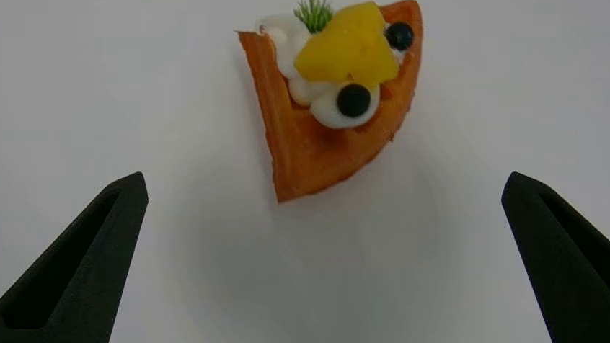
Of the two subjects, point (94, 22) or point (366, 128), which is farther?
point (94, 22)

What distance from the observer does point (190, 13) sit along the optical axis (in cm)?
27.3

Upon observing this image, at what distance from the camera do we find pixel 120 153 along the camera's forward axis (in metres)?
0.226

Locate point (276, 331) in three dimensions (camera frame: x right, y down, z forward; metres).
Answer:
(-0.013, 0.073, 0.205)

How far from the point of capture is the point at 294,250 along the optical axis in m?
0.223

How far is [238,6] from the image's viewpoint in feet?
0.927

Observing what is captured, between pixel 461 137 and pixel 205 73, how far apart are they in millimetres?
148

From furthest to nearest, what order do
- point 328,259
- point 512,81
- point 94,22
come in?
point 512,81 > point 94,22 > point 328,259

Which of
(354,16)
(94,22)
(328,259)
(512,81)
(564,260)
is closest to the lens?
(564,260)

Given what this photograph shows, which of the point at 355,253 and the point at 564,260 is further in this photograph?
the point at 355,253

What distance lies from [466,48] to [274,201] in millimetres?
161

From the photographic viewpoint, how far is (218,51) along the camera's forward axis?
26.5 centimetres

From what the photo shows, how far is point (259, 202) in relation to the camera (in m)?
0.230

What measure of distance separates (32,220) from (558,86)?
303 mm

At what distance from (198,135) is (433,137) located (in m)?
0.129

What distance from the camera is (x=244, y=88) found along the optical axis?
258 millimetres

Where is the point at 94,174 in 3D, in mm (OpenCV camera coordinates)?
(-102, 2, 219)

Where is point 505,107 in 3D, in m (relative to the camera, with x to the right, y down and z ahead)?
(0.117, -0.037, 0.284)

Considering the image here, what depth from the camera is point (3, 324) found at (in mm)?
72

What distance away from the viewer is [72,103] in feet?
0.764

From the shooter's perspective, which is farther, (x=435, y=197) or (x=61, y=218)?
(x=435, y=197)

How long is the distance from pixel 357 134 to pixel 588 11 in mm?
225

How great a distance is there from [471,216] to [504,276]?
3.4 cm
